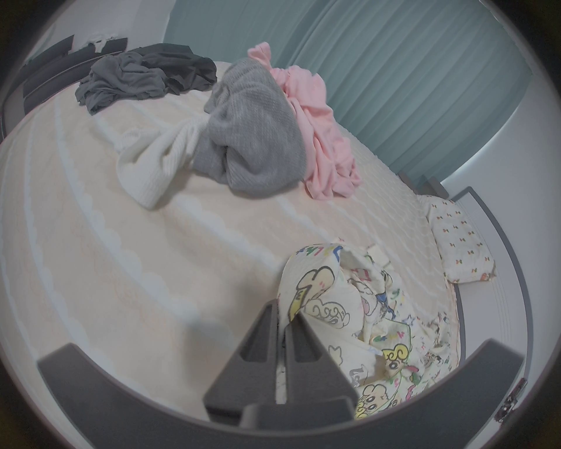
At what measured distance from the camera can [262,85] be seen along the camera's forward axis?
12.1 centimetres

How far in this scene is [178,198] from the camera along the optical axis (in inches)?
5.17

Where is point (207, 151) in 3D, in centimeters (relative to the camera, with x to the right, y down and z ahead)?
(-7.5, -7.6, 14.0)

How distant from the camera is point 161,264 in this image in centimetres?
9.9

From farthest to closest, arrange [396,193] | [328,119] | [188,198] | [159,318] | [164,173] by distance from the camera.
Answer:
[396,193] > [328,119] > [188,198] > [164,173] > [159,318]

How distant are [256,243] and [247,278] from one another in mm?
35

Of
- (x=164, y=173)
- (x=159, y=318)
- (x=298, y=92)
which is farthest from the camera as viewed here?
(x=298, y=92)

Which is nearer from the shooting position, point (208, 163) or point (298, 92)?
point (208, 163)

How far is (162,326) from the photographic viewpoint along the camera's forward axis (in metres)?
0.078

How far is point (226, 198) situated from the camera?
0.158 m

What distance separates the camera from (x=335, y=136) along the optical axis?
247 mm

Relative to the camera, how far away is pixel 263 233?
0.157 metres

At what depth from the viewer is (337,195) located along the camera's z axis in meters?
0.279

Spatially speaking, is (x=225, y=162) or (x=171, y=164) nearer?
(x=171, y=164)

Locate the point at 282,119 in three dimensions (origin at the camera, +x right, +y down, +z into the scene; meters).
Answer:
(0.003, -0.107, 0.135)

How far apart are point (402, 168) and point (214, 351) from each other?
1719 millimetres

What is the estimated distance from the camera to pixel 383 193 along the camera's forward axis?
0.448 m

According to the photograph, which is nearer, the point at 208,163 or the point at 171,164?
the point at 171,164

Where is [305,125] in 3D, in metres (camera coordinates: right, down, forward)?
(0.033, -0.125, 0.169)

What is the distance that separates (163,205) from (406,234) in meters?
0.558

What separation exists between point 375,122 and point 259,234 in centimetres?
140.8

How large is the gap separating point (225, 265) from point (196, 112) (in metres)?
0.290

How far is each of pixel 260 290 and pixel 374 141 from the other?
1467 millimetres
